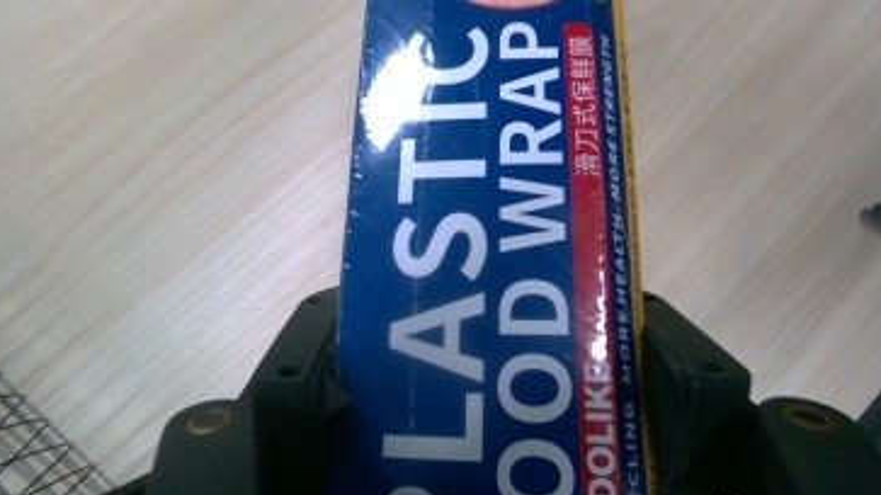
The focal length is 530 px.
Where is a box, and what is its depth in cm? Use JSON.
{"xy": [489, 488], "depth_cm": 7.5}
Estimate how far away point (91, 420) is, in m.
0.249
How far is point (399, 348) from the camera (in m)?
0.083
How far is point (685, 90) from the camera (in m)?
0.303
